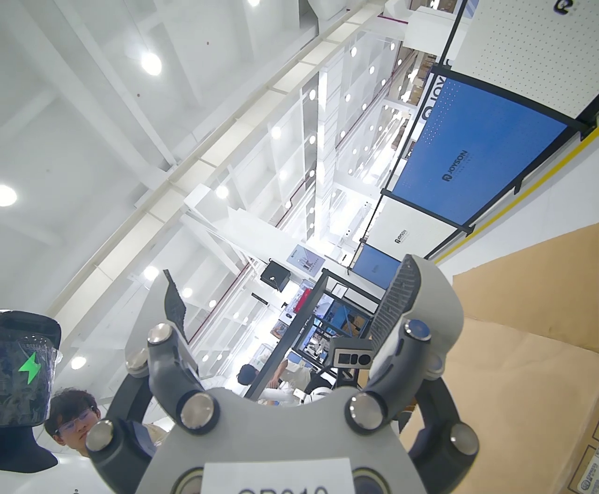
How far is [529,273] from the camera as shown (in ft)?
0.783

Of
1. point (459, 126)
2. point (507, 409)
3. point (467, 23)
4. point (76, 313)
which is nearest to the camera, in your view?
point (507, 409)

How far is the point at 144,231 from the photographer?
3587mm

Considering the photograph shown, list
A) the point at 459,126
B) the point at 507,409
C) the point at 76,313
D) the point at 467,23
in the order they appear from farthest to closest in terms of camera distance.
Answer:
the point at 76,313 → the point at 459,126 → the point at 467,23 → the point at 507,409

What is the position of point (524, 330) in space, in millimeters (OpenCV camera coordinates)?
(243, 81, 220)

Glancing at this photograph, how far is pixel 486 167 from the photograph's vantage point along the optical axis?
76.30 inches

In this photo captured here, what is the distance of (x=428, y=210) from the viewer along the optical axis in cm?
268.0

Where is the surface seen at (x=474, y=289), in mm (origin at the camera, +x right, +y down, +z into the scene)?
(284, 60, 341)

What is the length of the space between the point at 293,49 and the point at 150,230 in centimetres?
450.0

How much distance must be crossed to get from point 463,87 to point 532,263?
6.869 feet

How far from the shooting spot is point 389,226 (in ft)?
10.597

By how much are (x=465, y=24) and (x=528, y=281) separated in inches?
82.06

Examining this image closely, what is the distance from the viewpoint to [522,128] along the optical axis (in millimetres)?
1543

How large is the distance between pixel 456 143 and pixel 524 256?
2.272 meters

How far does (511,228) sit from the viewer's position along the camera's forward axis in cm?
178.7

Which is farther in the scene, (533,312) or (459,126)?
(459,126)

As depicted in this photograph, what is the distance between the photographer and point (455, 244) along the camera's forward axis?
9.103 ft

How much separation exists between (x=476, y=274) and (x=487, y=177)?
2372mm

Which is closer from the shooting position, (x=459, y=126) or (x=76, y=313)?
(x=459, y=126)

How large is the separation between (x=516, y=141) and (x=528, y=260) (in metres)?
2.249

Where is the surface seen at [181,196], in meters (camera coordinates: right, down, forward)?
(-1.847, -0.897, 3.736)

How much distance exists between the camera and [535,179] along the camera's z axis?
1.711 meters

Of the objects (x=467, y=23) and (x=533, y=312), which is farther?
(x=467, y=23)
